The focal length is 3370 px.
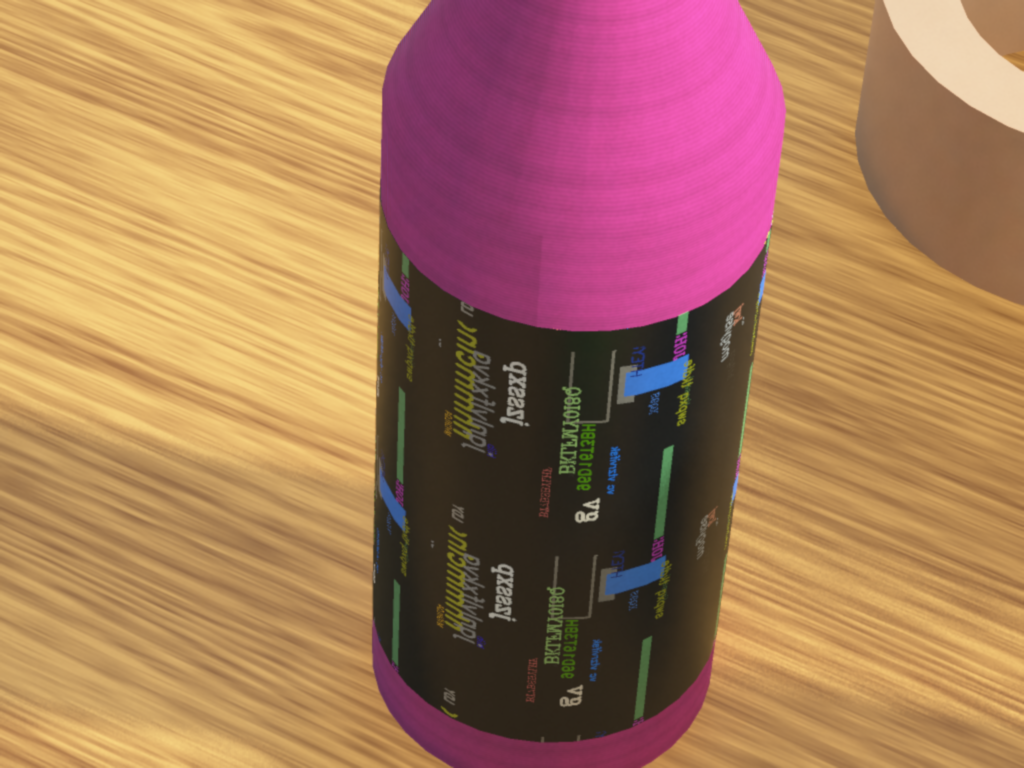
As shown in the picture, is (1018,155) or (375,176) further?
(375,176)

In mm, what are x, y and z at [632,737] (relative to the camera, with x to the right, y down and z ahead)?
(23, 68, 644)

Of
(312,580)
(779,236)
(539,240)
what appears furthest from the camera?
(779,236)

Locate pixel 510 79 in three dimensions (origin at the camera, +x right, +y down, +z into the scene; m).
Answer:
(0.000, -0.049, 0.537)

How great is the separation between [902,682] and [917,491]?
5.2 cm

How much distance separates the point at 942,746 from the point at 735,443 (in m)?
0.092

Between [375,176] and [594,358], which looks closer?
[594,358]

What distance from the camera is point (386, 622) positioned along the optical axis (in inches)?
25.35

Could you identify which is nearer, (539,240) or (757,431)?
(539,240)

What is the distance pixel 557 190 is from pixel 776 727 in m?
0.163

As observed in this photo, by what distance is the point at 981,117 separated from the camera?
2.358 ft

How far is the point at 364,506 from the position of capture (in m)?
0.697

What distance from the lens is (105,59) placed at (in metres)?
0.790

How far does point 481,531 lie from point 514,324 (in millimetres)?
54

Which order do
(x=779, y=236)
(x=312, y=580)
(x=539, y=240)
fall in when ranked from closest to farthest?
(x=539, y=240)
(x=312, y=580)
(x=779, y=236)

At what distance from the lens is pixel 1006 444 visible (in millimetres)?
717

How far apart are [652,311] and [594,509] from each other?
4.8 cm

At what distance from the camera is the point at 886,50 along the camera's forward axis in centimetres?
74.3

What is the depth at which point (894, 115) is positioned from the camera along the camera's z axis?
0.746 metres

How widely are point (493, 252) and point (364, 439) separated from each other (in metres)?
0.166

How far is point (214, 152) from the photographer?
2.525 ft

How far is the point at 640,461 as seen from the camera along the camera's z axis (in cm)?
58.4

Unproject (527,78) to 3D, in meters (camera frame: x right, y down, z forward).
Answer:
(0.002, -0.049, 0.536)
